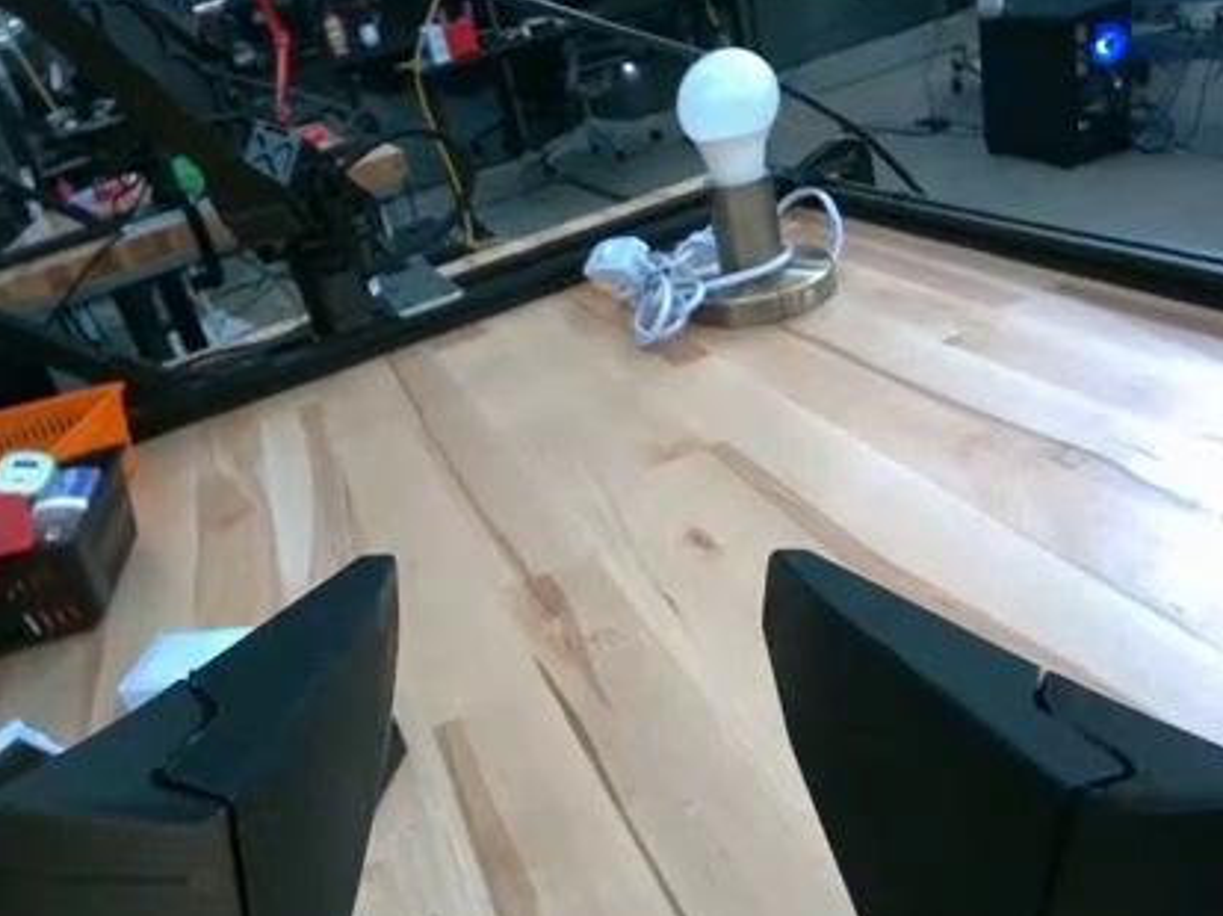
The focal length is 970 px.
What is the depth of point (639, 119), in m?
4.33
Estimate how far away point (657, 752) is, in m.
0.30
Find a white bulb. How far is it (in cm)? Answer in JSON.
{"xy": [731, 84], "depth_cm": 57.4}
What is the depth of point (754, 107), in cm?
57.5
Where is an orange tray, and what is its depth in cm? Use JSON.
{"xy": [75, 435], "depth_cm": 55.5}
